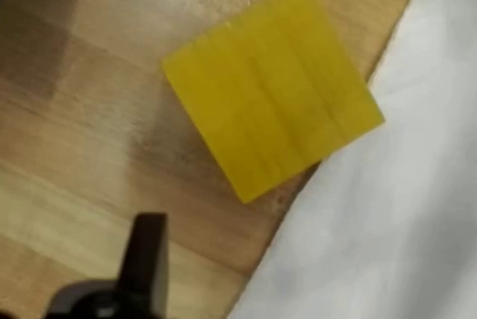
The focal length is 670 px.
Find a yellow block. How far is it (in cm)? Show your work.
Pixel: (265, 79)
Opposite edges: (200, 132), (344, 49)
Size in the image = √((344 - 200)² + (132 - 49)²) = 166 px
Actual size ≈ 4.9 cm
Distance from the camera = focal length · actual size / size in the image = 670 · 4.9 / 166 = 19.8 cm
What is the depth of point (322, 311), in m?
0.259
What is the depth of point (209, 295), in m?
0.258
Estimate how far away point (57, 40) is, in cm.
24.1
